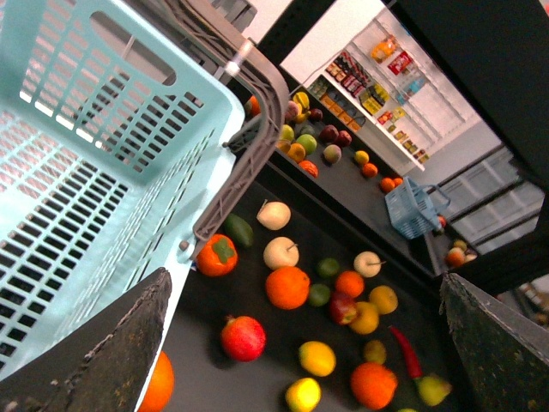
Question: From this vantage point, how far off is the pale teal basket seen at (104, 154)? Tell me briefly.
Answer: Close to 45.2 cm.

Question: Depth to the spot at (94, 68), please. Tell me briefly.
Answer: Maybe 40.2 cm.

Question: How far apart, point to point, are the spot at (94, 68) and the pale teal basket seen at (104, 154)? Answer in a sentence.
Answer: I get 10.8 cm.

